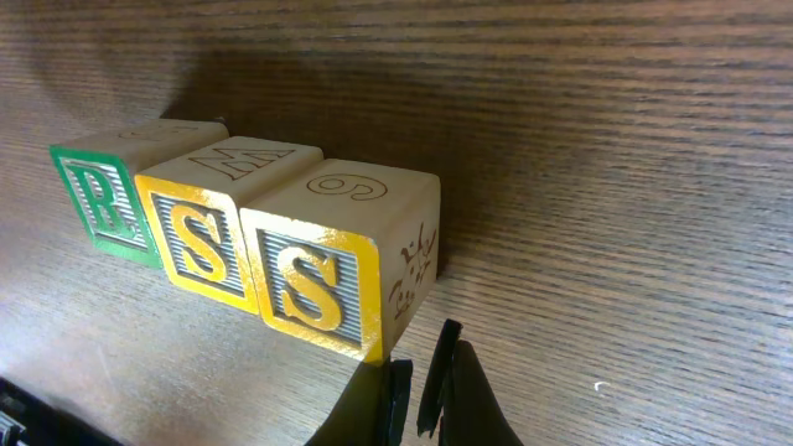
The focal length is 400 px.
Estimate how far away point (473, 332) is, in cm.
10.6
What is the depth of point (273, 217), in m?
0.07
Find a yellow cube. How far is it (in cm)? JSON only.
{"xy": [340, 229], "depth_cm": 6.9}
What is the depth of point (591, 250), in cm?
8.3
